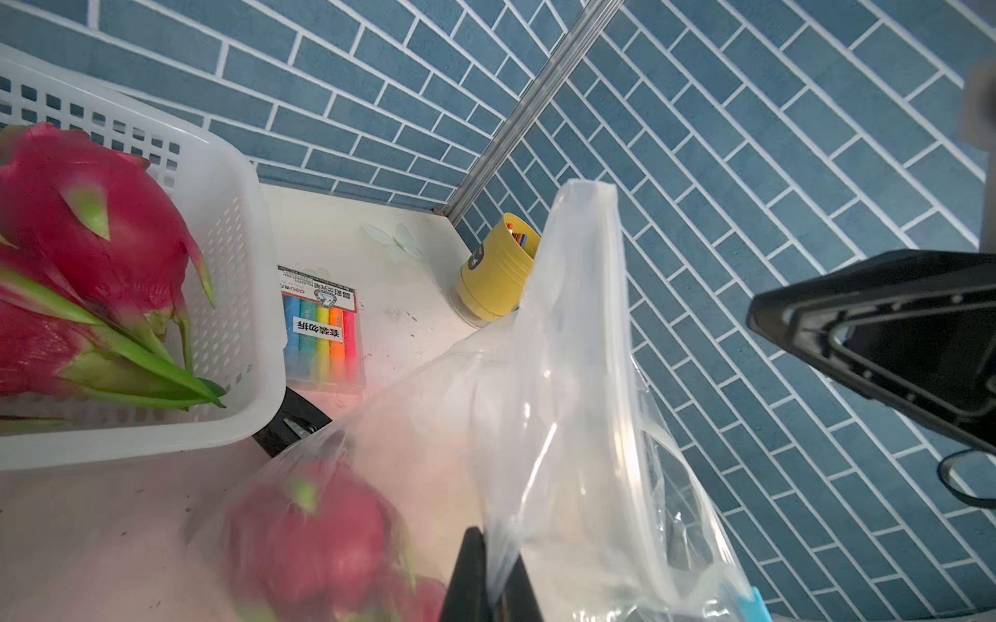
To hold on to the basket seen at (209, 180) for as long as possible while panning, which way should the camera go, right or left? left
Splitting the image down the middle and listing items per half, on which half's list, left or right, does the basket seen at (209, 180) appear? left
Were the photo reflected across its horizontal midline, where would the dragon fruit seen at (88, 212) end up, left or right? left
